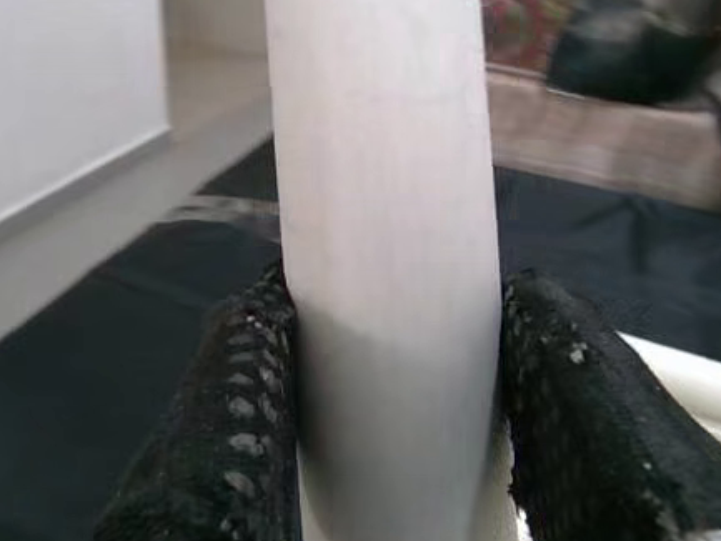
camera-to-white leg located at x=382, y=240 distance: 8.2cm.
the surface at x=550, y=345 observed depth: 7.5cm.
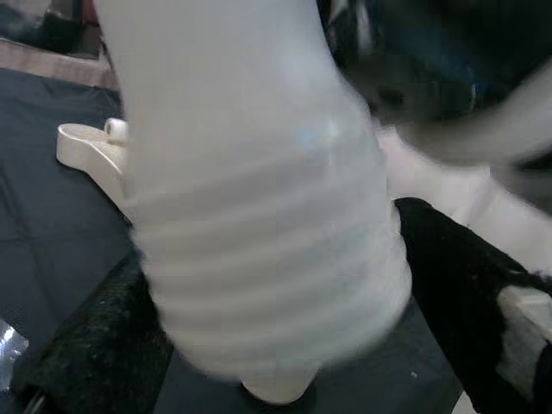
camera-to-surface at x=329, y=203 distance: 5.7cm.
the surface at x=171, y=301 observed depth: 6.6cm.
